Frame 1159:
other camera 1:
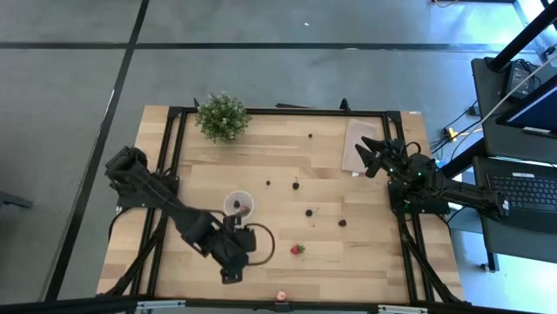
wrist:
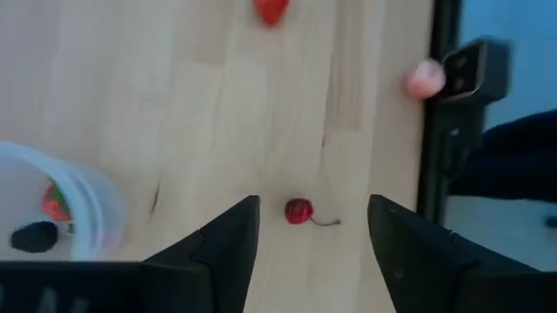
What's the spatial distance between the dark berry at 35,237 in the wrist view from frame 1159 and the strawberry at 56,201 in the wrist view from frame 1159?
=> Around 37 millimetres
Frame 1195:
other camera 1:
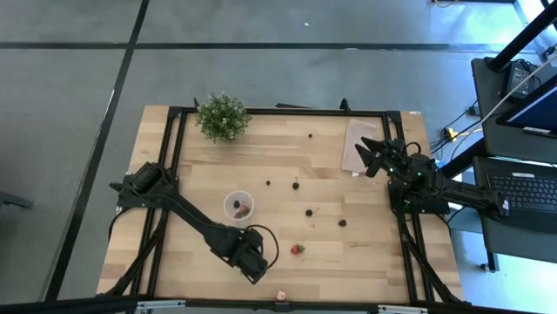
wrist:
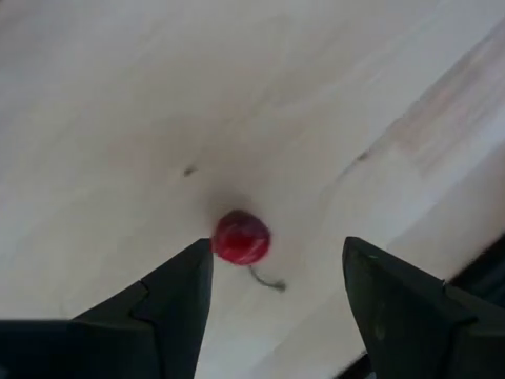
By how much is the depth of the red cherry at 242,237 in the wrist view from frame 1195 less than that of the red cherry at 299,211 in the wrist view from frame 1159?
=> 95 millimetres
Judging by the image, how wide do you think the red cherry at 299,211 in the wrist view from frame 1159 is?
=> Around 24 millimetres
